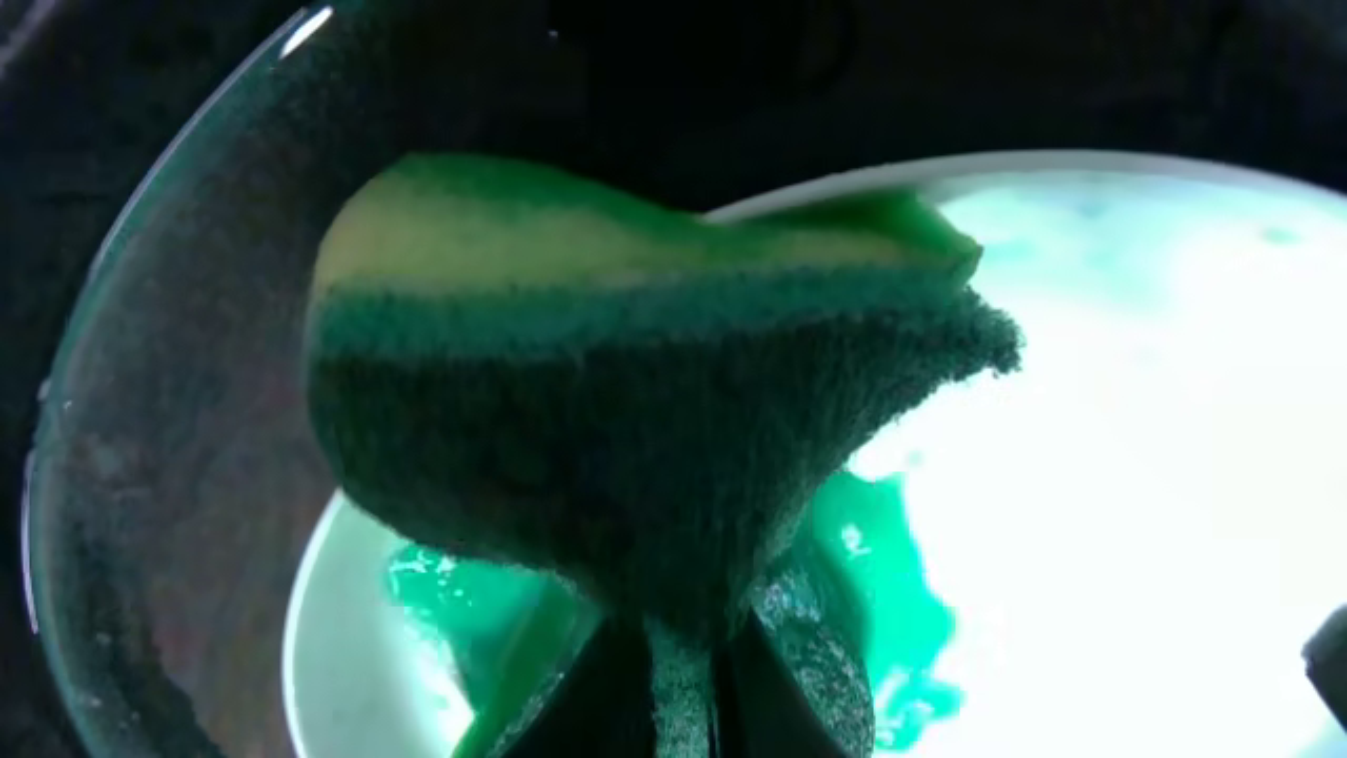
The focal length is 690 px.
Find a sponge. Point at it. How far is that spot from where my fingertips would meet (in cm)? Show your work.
Where the fingertips would meet: at (670, 621), depth ≈ 9.5 cm
Sponge: at (630, 401), depth ≈ 7.5 cm
Forward = object depth - fingertip depth = 7.5 - 9.5 = -2.0 cm
Right of the fingertips ≈ -0.4 cm
Down from the fingertips ≈ -3.1 cm
Straight-line distance = √(forward² + right² + down²) = √((-2.0)² + (-0.4)² + (-3.1)²) = 3.7 cm
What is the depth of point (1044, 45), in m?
0.08
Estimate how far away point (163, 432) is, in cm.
9.6
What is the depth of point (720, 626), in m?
0.08
